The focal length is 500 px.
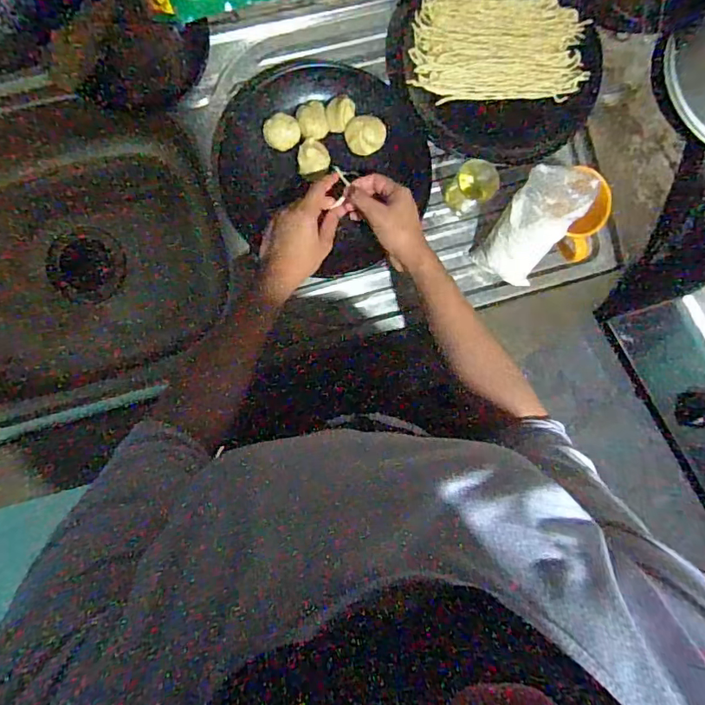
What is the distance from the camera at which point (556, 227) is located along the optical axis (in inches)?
22.71

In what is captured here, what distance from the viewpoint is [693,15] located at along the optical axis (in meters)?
0.611

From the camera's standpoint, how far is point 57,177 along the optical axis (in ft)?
2.151

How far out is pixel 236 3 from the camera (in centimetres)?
59.5

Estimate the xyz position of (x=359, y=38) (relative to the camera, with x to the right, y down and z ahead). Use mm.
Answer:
(9, -400, 643)

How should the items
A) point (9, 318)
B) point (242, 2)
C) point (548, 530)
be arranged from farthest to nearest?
point (9, 318), point (242, 2), point (548, 530)

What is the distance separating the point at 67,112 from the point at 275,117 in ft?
0.861

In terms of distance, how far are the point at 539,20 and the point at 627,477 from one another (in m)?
0.621

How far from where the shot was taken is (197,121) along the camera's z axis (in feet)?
2.067

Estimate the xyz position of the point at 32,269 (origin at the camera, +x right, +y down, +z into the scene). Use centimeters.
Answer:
(-43.0, -11.1, 67.7)

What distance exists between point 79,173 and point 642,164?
0.745 meters

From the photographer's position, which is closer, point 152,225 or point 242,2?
point 242,2

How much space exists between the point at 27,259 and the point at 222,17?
39.7 centimetres

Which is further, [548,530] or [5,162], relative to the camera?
[5,162]

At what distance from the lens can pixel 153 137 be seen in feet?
2.080

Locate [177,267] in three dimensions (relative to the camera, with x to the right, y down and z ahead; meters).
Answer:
(-0.239, -0.116, 0.687)

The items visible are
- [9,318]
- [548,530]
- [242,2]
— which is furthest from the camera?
[9,318]

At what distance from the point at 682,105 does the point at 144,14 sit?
665 mm

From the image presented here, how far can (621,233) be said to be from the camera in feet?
2.225

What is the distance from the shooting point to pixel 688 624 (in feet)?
0.772

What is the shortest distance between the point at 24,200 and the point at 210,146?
25.7 centimetres

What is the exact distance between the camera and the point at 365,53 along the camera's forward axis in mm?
643
